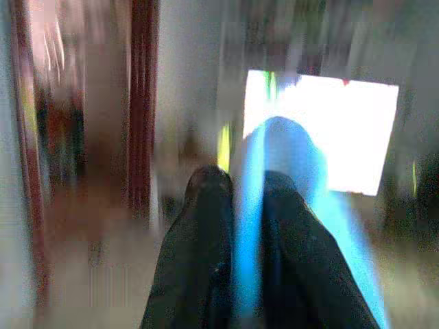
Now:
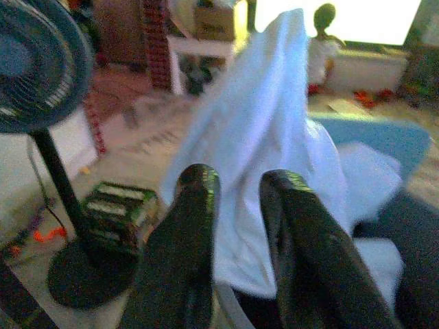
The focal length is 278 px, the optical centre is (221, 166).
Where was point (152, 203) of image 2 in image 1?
out of view
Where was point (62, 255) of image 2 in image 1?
out of view
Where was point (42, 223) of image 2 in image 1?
out of view
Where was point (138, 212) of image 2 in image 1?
out of view
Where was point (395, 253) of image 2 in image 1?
out of view
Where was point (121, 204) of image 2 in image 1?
out of view
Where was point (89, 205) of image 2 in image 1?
out of view
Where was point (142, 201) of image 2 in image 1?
out of view
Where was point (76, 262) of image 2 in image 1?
out of view
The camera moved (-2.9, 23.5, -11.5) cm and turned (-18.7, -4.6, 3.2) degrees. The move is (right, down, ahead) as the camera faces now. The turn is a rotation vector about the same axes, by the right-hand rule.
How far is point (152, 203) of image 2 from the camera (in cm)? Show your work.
In image 1: out of view, so can't triangulate
Depth by eye: about 105.7 cm
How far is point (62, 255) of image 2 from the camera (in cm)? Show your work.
In image 1: out of view, so can't triangulate
Depth by eye: about 97.9 cm
